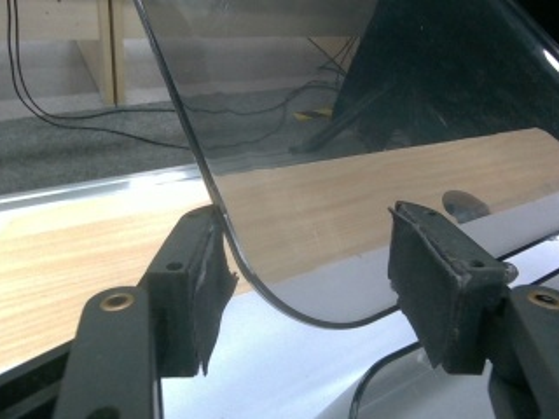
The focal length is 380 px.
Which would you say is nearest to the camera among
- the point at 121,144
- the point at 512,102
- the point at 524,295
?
the point at 524,295

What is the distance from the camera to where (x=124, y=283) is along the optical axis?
0.633 feet

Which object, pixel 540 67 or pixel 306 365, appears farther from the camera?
pixel 540 67

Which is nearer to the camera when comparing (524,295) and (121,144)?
(524,295)

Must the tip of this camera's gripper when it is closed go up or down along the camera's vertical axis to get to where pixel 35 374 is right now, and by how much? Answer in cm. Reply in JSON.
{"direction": "down", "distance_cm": 2.0}

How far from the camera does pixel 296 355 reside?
0.182 m

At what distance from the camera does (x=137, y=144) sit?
122.2 centimetres

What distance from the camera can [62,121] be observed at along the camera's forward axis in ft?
3.923

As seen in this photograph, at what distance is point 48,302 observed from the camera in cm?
17.9

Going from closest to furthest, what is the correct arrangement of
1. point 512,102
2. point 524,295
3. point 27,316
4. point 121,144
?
point 524,295, point 27,316, point 512,102, point 121,144

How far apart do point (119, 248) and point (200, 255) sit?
152 millimetres

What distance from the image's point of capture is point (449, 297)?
73 millimetres

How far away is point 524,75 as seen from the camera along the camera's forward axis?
211 mm

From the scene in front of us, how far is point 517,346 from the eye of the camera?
6.2cm

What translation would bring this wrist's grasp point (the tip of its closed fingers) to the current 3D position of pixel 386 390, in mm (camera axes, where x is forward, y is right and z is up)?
(70, 44, -80)

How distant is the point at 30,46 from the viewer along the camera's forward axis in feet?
4.520

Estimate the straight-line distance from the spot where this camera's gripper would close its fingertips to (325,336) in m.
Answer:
0.099

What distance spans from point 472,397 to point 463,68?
173mm

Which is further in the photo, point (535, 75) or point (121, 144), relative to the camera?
point (121, 144)

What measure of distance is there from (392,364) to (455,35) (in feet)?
0.610

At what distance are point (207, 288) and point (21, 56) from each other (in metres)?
1.654

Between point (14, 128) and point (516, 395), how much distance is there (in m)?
1.386

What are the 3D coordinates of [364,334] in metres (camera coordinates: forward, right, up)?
(0.198, 0.044, -0.065)

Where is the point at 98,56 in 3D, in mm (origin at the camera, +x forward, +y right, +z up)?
(1206, -588, 497)

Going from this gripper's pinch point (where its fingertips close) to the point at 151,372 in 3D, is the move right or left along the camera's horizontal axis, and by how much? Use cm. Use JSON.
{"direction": "left", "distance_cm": 2.6}

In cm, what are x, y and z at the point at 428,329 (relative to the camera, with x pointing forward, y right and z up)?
(8.0, 3.1, -2.5)

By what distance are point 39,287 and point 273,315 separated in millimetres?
118
